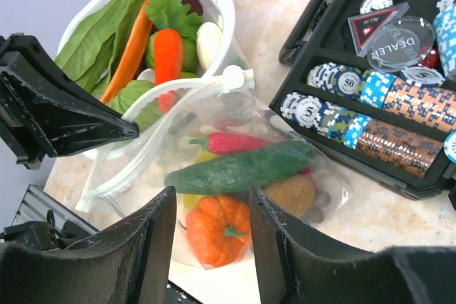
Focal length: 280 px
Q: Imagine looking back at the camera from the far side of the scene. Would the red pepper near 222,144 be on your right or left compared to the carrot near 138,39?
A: left
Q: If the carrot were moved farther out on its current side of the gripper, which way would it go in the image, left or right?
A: left
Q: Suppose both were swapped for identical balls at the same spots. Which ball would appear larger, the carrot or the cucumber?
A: the cucumber
